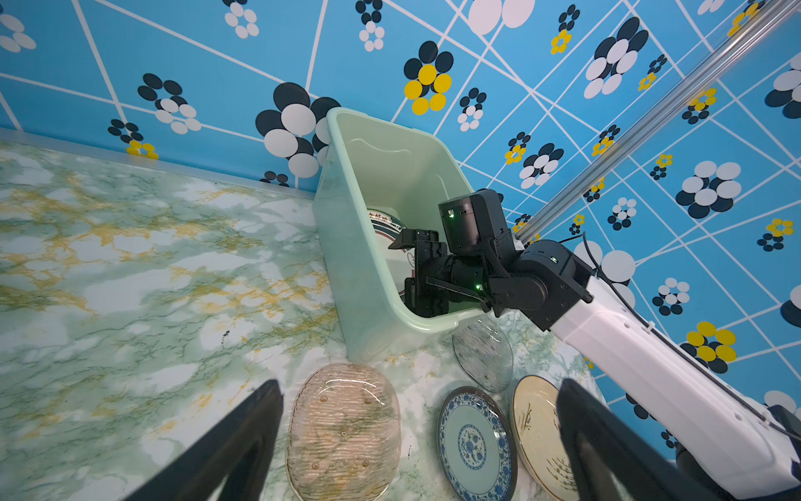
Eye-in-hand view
How far sideways, vertically and forward or back is the blue-patterned white plate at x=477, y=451 from the tool tip in millimetres? Return JSON. Count right and down and forward as positive.
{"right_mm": 95, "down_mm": 392, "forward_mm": 185}

